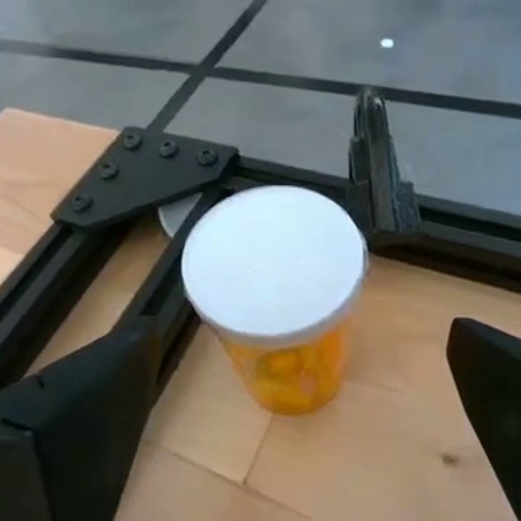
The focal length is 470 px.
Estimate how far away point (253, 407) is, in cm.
16.4
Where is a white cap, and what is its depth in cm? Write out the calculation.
Pixel: (275, 248)
Opposite edges: (181, 267), (365, 267)
Apparent size = 365 − 181 = 184 px
True size ≈ 4.6 cm
Distance from the camera = focal length × true size / apparent size = 470 × 4.6 / 184 = 11.8 cm
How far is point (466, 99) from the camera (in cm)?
154.6
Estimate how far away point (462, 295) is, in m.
0.177
